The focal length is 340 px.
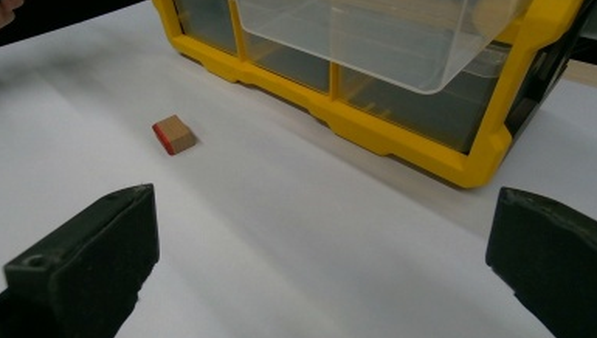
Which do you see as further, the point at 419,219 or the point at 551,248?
the point at 419,219

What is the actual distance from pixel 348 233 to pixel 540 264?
0.160 meters

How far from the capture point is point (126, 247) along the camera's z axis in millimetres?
72

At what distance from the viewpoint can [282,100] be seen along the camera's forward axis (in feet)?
1.140

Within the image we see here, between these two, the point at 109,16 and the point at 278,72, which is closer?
the point at 278,72

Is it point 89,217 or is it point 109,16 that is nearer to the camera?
point 89,217

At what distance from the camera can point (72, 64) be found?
0.432 meters

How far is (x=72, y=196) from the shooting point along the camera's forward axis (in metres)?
0.267

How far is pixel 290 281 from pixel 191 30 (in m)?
0.330

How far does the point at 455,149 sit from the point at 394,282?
10.5cm

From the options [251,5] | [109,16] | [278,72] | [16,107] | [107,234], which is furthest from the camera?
[109,16]

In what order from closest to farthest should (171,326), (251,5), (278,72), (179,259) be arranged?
(251,5)
(171,326)
(179,259)
(278,72)

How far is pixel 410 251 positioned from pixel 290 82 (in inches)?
7.39

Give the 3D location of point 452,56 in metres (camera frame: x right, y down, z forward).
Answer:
(0.057, -0.042, 0.126)

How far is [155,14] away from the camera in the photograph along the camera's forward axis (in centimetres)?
53.7

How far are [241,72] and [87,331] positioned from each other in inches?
12.59

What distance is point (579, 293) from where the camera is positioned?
67 millimetres

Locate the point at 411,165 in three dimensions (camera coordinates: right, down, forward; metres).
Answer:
(0.090, -0.003, 0.273)

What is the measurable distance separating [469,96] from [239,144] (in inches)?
7.24

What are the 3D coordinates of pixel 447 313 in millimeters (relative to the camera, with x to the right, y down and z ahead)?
(83, 81, 191)

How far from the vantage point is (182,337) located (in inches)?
7.40

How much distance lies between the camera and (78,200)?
263 millimetres

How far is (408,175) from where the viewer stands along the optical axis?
0.264 m
